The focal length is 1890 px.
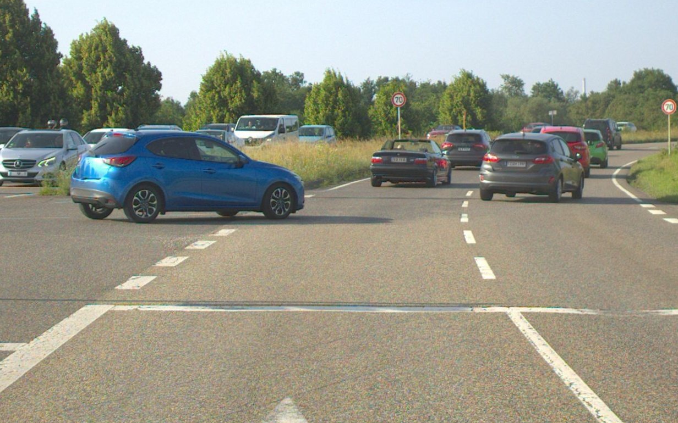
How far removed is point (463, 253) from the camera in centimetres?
2312

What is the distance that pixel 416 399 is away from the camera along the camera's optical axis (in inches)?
425

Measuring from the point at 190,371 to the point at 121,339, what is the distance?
1919 millimetres

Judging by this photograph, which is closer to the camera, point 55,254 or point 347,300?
point 347,300

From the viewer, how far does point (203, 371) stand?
12.0 metres

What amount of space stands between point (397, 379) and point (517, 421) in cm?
178

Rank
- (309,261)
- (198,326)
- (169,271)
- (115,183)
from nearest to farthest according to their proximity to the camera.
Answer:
(198,326) → (169,271) → (309,261) → (115,183)

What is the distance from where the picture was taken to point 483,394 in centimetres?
1092

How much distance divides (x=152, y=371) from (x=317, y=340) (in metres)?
1.96

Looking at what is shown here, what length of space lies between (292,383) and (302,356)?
1.21 m

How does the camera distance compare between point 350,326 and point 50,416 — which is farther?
point 350,326

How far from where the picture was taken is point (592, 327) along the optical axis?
14831 millimetres

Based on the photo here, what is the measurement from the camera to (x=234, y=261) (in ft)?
70.5

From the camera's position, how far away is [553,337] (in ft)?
45.7

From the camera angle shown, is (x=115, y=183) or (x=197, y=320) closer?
(x=197, y=320)

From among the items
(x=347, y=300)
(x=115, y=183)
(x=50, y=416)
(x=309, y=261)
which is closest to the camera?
(x=50, y=416)

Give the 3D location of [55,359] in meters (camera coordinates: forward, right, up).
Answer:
(12.55, -1.88, -0.98)

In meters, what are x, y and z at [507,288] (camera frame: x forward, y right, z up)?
(18.13, 1.62, -0.74)

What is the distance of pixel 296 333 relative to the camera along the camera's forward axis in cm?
1414

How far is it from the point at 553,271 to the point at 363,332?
6425 mm

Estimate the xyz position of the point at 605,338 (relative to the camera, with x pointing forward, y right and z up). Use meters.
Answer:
(13.95, 1.97, -0.93)

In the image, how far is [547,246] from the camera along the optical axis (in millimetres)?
24704

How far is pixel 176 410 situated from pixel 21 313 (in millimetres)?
5421
